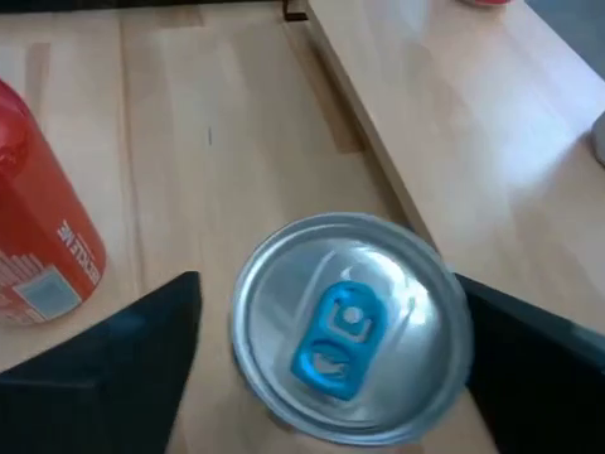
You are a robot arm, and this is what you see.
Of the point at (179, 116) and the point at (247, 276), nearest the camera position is the point at (247, 276).
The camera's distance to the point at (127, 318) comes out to 7.7 centimeters.
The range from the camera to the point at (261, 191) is 26.7 centimeters.
